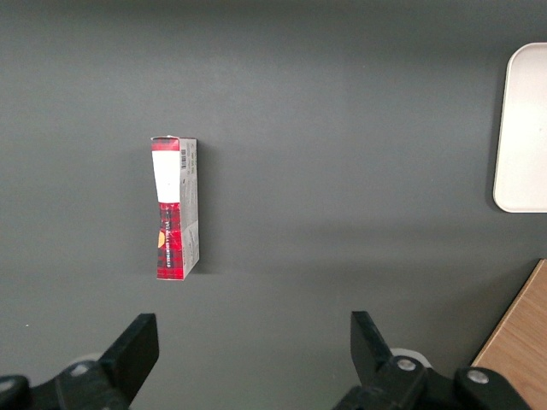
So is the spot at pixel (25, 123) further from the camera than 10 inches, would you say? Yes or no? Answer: yes
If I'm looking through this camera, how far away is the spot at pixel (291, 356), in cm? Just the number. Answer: 59.8
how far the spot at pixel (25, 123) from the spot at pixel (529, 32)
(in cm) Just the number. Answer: 78.3
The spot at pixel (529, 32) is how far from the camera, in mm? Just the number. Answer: 494
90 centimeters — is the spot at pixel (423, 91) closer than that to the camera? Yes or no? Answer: yes
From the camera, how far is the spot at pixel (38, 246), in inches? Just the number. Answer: 21.8
